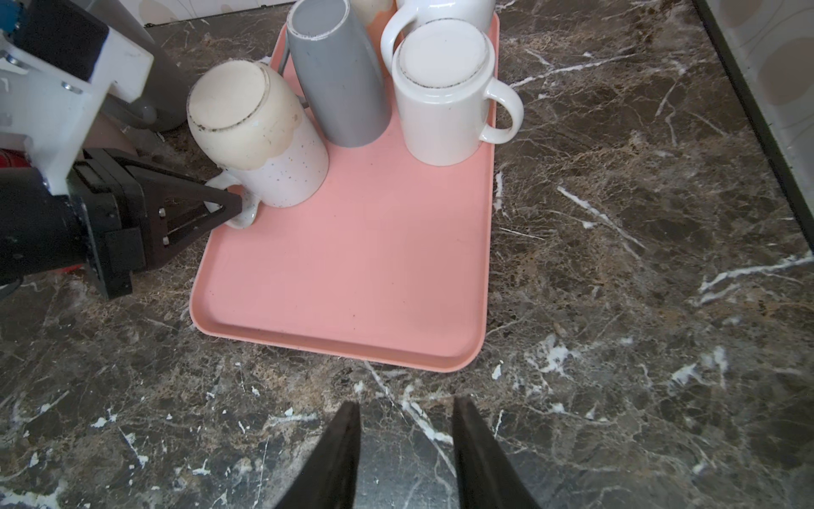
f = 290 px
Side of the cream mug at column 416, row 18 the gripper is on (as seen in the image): left
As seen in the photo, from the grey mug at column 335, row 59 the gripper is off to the right.
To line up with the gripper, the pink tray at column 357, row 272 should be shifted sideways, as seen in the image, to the right.
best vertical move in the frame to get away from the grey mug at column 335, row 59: down
